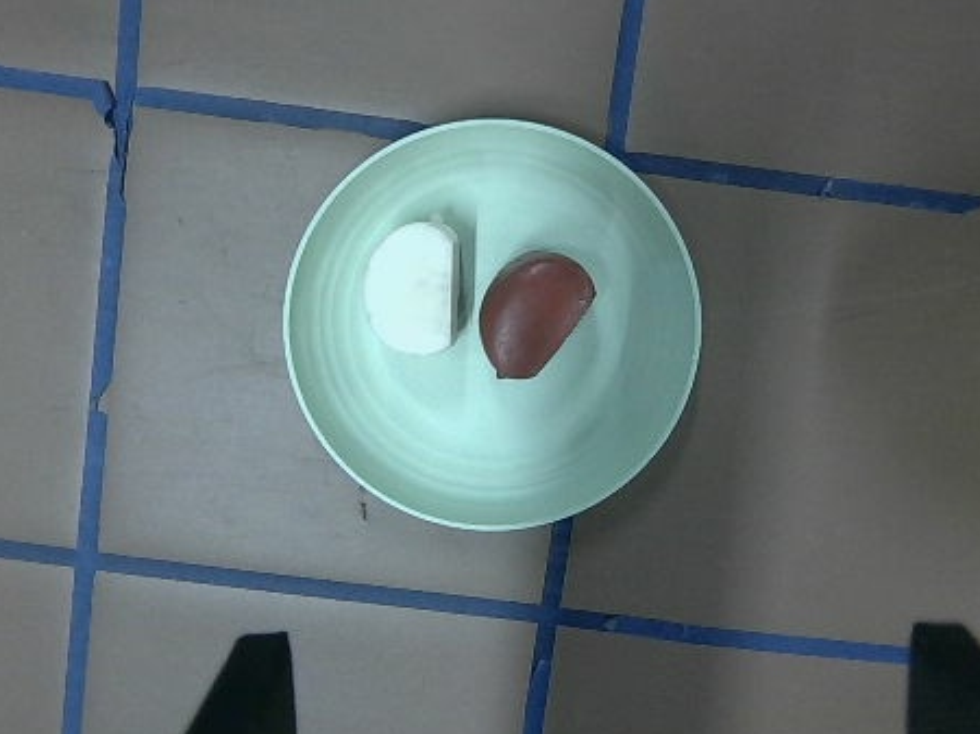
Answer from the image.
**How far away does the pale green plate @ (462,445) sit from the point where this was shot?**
~51.3 cm

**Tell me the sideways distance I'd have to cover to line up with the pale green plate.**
4.2 cm to the left

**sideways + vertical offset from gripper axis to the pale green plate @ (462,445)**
4.2 cm to the left / 5.8 cm down

